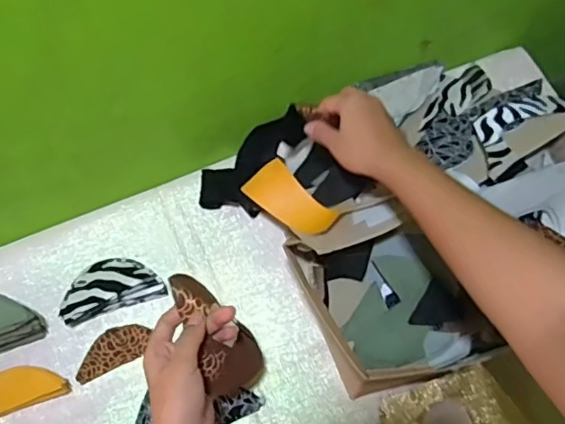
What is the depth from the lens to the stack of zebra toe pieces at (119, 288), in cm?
63.0
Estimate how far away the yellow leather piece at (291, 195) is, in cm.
59.5
